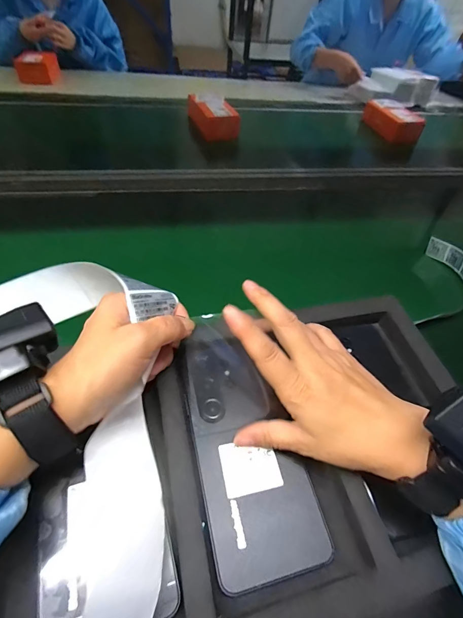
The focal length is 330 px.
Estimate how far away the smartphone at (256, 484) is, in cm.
25.2
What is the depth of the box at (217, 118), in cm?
95.6
